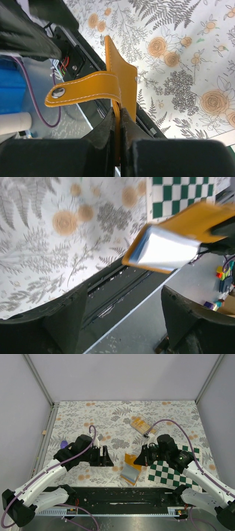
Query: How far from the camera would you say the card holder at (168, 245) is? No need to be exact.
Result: around 21cm
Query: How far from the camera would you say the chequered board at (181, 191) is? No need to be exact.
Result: around 42cm
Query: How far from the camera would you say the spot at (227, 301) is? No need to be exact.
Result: around 281cm
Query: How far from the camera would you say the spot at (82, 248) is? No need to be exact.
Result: around 30cm
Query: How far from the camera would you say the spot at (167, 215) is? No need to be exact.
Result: around 41cm
